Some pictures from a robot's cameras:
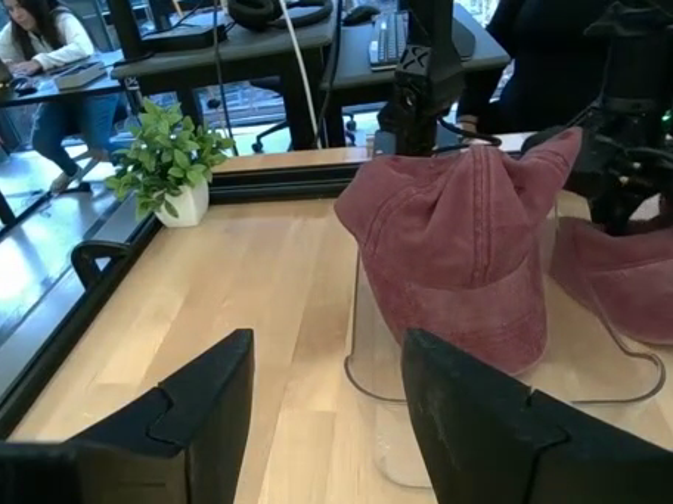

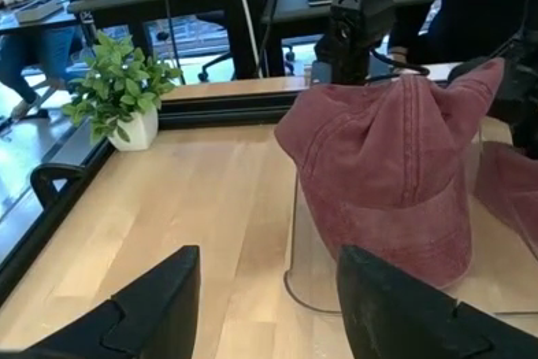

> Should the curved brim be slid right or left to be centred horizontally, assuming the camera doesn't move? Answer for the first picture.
left
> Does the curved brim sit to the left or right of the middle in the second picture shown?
right
